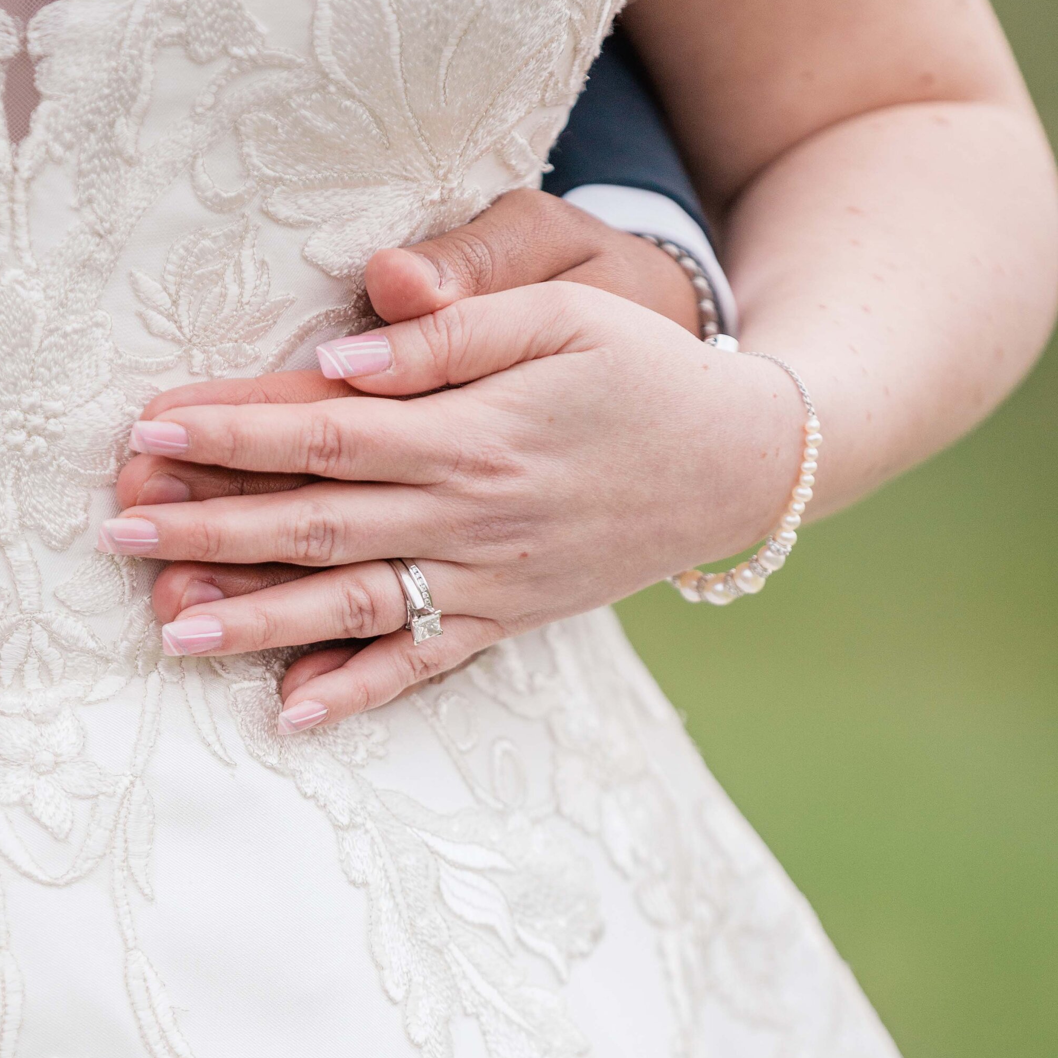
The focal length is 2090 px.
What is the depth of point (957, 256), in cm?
56.4
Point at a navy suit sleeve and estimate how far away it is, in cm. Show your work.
Location: (621, 135)
Edge pixels: (593, 66), (706, 232)
Size in pixels = sqrt((706 - 593)^2 + (232 - 66)^2) = 201 px
True size ≈ 5.4 cm
Distance = focal length * true size / size in pixels = 2090 * 5.4 / 201 = 56.1 cm
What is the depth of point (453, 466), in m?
0.447
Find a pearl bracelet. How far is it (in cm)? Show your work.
Location: (785, 526)
Edge pixels: (730, 605), (799, 373)
Size in pixels = sqrt((799 - 730)^2 + (605 - 373)^2) = 242 px
True size ≈ 6.3 cm
Distance = focal length * true size / size in pixels = 2090 * 6.3 / 242 = 54.4 cm
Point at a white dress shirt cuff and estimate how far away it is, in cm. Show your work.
Location: (662, 228)
Edge pixels: (573, 186), (735, 302)
Size in pixels = sqrt((735 - 573)^2 + (302 - 186)^2) = 199 px
True size ≈ 5.1 cm
Distance = focal length * true size / size in pixels = 2090 * 5.1 / 199 = 53.6 cm
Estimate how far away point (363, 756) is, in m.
0.459
